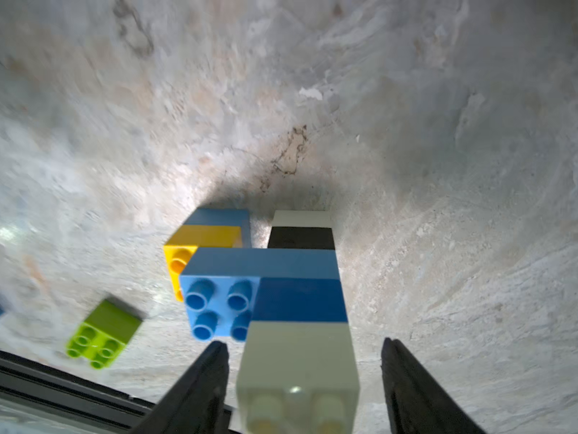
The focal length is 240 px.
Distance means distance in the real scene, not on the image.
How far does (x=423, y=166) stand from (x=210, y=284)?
0.127 meters

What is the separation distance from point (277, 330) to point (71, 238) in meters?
0.160

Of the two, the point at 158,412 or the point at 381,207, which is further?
the point at 381,207

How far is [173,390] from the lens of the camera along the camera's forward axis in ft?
0.237

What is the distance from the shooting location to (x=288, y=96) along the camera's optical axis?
0.401ft

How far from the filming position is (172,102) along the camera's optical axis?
125 millimetres

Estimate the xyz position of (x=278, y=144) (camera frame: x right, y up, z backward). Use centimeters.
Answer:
(-0.5, 3.7, -13.3)

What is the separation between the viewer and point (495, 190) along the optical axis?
143mm

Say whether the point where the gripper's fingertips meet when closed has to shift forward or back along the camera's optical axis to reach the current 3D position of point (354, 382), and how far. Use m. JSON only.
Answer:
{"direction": "back", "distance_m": 0.030}

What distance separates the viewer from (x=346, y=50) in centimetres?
11.3

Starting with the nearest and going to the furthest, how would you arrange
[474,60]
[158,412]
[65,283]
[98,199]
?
1. [158,412]
2. [474,60]
3. [98,199]
4. [65,283]

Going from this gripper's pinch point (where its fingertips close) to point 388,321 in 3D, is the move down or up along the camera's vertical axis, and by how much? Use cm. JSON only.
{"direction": "down", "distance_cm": 2.9}

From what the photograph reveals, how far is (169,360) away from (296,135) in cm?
20.8

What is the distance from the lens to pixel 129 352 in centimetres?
21.2

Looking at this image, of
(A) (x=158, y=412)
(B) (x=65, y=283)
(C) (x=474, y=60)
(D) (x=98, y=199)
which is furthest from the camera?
(B) (x=65, y=283)

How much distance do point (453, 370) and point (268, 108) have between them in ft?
0.881

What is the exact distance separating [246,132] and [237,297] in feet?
0.256

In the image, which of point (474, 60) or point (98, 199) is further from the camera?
point (98, 199)

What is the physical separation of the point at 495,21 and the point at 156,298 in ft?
0.818

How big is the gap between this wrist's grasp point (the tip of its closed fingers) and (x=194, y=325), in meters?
0.045

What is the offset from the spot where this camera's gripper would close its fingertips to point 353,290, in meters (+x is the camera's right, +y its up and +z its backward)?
(0.043, -0.001, -0.084)

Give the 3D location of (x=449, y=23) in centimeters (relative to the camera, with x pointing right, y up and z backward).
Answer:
(7.4, 8.3, -10.7)

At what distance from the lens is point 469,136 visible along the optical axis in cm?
12.9

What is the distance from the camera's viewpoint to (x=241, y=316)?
103 mm

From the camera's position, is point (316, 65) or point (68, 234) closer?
point (316, 65)

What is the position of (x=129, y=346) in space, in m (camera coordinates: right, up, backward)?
(-0.131, -0.099, -0.208)

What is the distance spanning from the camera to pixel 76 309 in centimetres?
19.0
